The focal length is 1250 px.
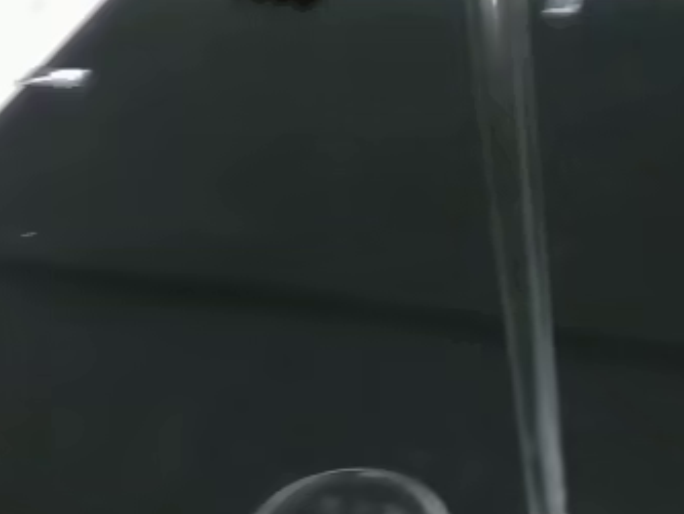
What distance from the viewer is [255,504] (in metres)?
0.547

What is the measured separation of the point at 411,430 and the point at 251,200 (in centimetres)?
20.3

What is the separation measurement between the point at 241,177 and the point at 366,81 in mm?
117

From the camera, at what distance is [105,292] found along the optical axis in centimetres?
66.9

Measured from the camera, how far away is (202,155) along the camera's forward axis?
2.480 feet

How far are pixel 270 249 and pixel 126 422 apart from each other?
132 mm

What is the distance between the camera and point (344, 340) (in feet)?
2.020

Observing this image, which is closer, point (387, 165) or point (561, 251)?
point (561, 251)

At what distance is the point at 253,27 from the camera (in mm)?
870

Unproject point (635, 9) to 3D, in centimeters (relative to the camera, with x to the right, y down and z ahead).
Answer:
(19.1, -16.1, 81.3)

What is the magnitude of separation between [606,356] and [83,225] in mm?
309

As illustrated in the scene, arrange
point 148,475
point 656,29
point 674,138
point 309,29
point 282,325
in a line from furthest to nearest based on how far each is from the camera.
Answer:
point 309,29 → point 656,29 → point 674,138 → point 282,325 → point 148,475

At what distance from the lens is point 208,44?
86.1 centimetres

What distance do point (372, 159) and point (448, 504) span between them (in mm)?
254

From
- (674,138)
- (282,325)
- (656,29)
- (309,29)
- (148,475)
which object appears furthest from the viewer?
(309,29)

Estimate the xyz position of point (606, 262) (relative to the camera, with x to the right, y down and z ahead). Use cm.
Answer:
(13.2, 0.2, 63.2)

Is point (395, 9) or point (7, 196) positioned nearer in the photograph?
point (7, 196)

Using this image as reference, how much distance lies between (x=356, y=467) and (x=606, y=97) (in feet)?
1.000

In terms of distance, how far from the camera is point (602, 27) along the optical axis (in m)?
0.804

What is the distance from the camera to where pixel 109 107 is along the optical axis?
32.01 inches

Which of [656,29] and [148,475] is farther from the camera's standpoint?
[656,29]

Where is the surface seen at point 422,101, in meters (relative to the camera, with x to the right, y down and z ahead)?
(0.049, -0.096, 0.767)

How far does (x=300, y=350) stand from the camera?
614 millimetres
